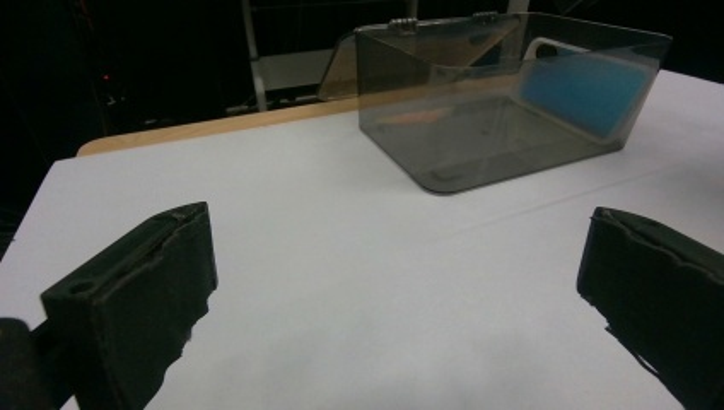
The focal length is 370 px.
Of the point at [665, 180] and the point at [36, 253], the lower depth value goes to the point at [36, 253].
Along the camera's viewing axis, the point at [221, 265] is 0.236 metres out.
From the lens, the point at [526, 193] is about 0.296 metres away.
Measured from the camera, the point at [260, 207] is 0.287 metres away.
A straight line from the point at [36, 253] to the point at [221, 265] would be 0.131 metres long.
